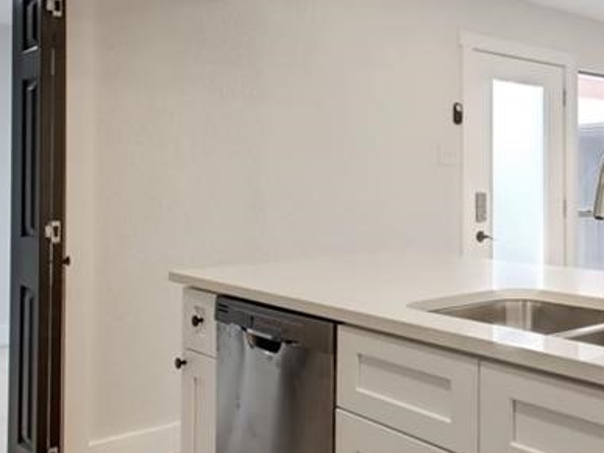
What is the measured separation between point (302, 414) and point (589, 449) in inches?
32.5

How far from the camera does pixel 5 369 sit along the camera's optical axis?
5313 millimetres

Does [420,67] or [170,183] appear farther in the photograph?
[420,67]

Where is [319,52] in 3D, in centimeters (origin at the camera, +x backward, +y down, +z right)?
(-373, -91, 11)

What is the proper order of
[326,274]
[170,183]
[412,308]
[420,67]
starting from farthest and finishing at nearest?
[420,67] > [170,183] > [326,274] > [412,308]

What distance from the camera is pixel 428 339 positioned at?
1404 mm

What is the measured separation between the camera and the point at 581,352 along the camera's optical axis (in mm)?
1135

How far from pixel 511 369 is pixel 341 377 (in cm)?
53

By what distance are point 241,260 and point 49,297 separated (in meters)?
0.87

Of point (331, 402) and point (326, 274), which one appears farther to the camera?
point (326, 274)

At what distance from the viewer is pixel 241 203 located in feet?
11.7

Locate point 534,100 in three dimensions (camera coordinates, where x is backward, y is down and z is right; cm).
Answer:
(-455, -85, 157)

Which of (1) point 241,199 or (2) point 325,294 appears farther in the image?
(1) point 241,199

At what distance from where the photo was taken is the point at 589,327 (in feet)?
5.28

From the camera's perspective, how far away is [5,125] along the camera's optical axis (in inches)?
238

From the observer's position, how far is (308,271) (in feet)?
7.66

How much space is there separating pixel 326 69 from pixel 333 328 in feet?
7.63

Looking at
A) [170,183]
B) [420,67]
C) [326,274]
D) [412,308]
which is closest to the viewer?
[412,308]

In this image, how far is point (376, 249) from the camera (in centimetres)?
398

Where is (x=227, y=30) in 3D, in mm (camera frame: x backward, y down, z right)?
(-3482, -930, -320)

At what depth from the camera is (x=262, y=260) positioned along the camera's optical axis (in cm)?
366

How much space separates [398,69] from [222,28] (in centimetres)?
103

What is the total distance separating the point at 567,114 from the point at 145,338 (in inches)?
119
